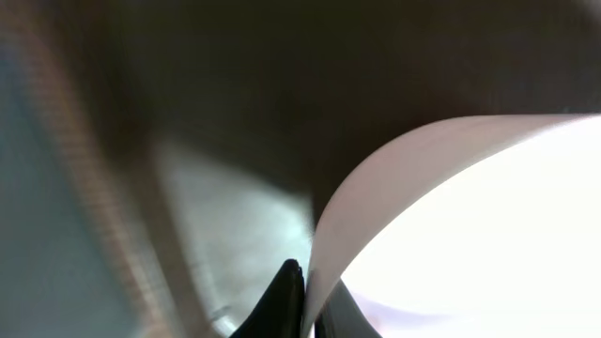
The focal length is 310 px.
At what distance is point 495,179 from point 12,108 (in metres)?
0.17

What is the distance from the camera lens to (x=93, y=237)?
0.11 metres

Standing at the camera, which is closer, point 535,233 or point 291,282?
point 291,282

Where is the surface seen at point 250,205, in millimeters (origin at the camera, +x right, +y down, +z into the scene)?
(-18, 13, 107)

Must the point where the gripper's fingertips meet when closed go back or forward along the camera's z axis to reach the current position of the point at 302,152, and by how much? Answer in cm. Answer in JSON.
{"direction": "forward", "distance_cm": 1.9}

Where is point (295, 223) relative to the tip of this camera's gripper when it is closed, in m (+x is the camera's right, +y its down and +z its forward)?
(-0.002, -0.014, 0.016)

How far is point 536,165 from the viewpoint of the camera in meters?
0.12

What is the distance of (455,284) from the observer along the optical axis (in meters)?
0.14

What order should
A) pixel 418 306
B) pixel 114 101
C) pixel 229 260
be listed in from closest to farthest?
pixel 114 101
pixel 229 260
pixel 418 306

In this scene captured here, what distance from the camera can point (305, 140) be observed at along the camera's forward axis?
0.11 metres

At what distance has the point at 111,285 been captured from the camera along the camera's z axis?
0.12 meters

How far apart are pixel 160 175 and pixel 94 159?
0.02 m

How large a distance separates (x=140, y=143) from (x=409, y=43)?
9.6 centimetres

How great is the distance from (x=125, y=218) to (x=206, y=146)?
0.135ft

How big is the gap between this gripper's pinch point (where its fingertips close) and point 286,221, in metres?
0.02

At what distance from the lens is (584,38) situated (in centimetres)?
9.3

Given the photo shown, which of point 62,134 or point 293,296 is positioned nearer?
point 293,296

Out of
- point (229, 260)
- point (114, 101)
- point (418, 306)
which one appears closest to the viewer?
point (114, 101)

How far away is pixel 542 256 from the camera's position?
13.8 cm

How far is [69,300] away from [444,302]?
169 mm

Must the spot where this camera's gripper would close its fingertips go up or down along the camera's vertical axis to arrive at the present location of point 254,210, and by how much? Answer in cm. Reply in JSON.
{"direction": "up", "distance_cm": 1.9}

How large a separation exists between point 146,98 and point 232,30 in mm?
34

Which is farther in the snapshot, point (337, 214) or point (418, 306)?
point (418, 306)

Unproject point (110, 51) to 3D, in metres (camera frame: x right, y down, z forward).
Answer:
(-0.057, -0.035, 0.089)

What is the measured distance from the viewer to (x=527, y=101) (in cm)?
10.5

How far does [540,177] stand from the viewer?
0.12m

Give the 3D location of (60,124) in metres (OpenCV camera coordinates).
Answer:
(-0.078, -0.014, 0.097)
